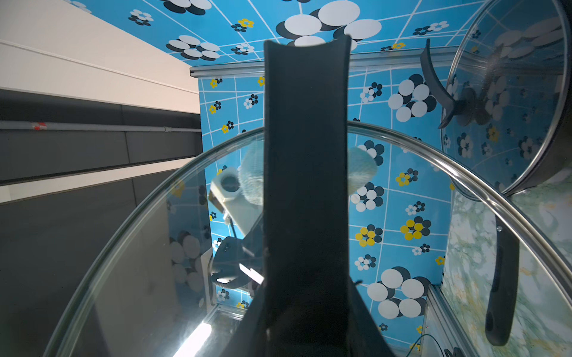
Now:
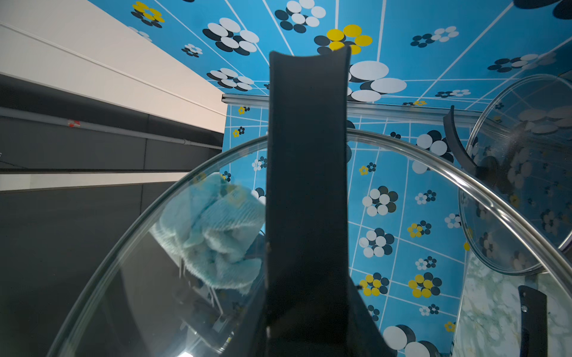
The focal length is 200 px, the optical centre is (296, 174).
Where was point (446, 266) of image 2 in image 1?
[434, 207]
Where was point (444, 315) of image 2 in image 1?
[434, 252]
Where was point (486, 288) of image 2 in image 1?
[470, 220]
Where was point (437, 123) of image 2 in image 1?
[418, 66]
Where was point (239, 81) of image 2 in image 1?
[204, 49]
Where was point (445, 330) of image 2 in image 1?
[436, 264]
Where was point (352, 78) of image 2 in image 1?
[323, 26]
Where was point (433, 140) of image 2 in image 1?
[415, 85]
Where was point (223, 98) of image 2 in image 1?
[192, 72]
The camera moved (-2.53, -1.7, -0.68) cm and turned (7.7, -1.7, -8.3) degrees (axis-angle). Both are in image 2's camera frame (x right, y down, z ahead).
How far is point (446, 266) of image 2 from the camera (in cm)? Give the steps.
In image 1: (434, 207)
Lens distortion: small, but non-square pixels can throw off triangulation
Estimated depth ≈ 63.9 cm
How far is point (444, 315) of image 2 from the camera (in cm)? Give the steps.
In image 1: (434, 252)
Lens distortion: small, but non-square pixels can throw off triangulation
Estimated depth ≈ 63.9 cm
